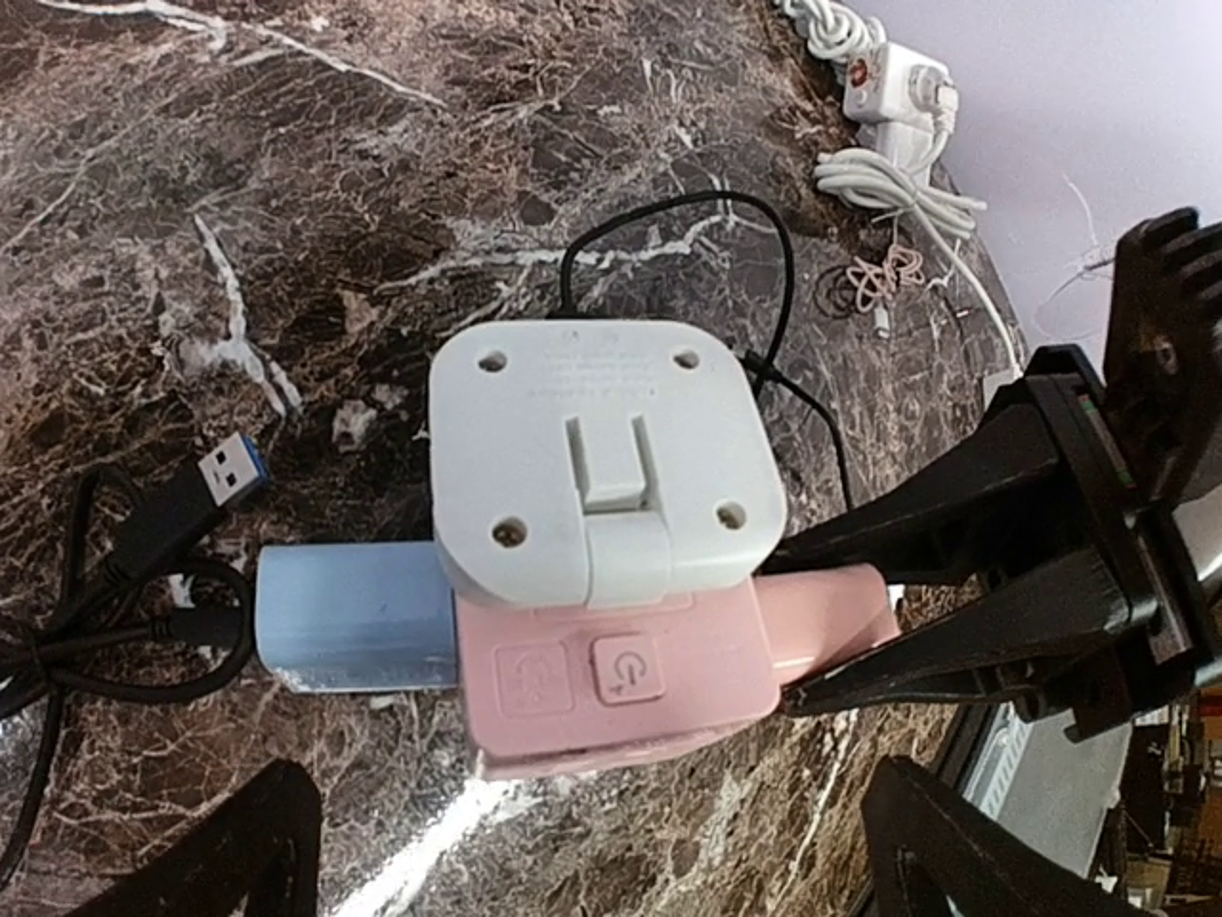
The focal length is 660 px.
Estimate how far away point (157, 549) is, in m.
0.116
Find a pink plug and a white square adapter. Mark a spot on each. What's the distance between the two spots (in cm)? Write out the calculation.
Pink plug: at (569, 688), depth ≈ 10.8 cm
White square adapter: at (604, 469), depth ≈ 11.5 cm
Offset across the image ≈ 3.8 cm
Depth offset = 11.5 − 10.8 = 0.7 cm
Total distance = √(offset across the image² + depth offset²) = √(3.8² + 0.7²) = 3.9 cm
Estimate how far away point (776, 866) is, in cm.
24.7
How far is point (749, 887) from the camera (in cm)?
23.7
